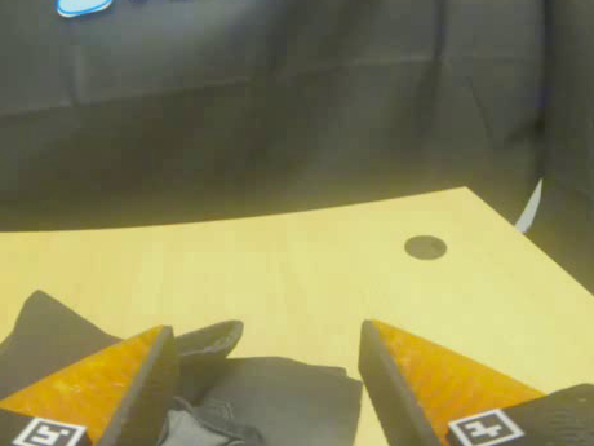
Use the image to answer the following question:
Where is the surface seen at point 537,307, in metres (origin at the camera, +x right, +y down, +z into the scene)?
(0.245, 0.109, 0.368)

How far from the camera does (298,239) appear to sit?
53.5cm

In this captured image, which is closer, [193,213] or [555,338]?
[555,338]

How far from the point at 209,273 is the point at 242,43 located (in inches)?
16.07

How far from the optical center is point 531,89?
2.144 feet

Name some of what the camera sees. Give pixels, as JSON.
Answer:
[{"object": "cuffs", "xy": [202, 436]}]

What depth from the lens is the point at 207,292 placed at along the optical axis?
0.449 meters

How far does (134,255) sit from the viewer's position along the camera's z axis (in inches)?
20.25

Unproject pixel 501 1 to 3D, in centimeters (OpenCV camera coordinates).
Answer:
(38.7, -42.9, 58.1)

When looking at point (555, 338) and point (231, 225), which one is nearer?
point (555, 338)

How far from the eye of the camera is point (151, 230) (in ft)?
1.863

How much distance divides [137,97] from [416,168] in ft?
1.746

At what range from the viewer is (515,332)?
0.345 meters

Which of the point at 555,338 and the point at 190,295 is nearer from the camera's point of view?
the point at 555,338

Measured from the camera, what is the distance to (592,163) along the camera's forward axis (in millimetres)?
577

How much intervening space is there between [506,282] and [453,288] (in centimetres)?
6.2

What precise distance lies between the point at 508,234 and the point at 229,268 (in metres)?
0.354

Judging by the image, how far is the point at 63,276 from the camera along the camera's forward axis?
0.473 meters
